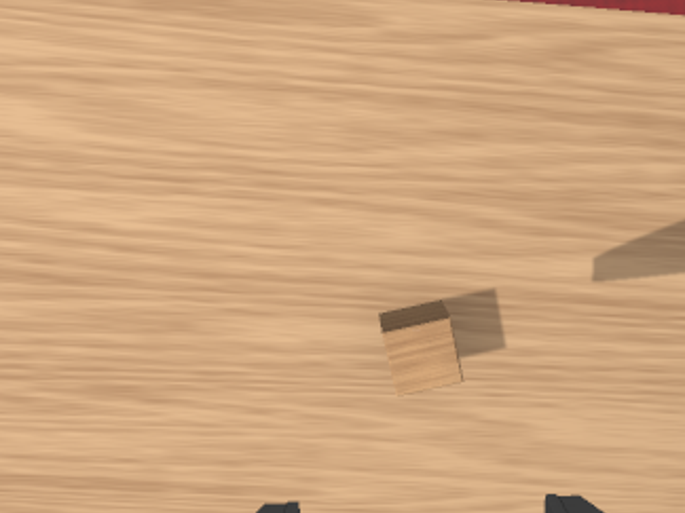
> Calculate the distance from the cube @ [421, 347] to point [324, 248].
4.9 centimetres
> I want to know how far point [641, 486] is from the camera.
25.3 centimetres
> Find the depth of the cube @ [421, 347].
21.7 centimetres
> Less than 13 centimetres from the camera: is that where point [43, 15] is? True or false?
False
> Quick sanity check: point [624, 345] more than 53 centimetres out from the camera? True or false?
False
